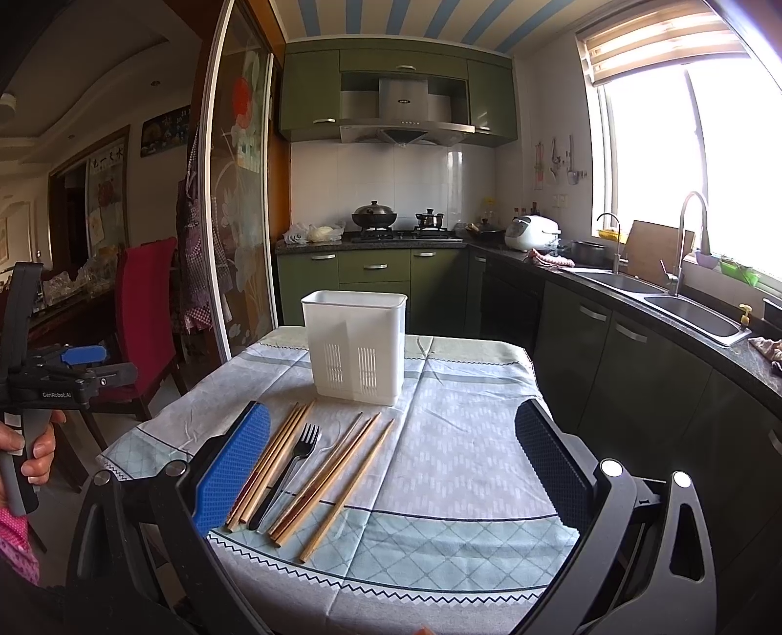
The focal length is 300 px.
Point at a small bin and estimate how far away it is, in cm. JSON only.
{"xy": [354, 329], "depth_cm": 40.1}
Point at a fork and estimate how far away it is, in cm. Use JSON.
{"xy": [311, 433], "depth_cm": 37.6}
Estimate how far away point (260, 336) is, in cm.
157.0
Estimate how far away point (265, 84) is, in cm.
128.4
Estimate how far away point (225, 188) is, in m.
1.037
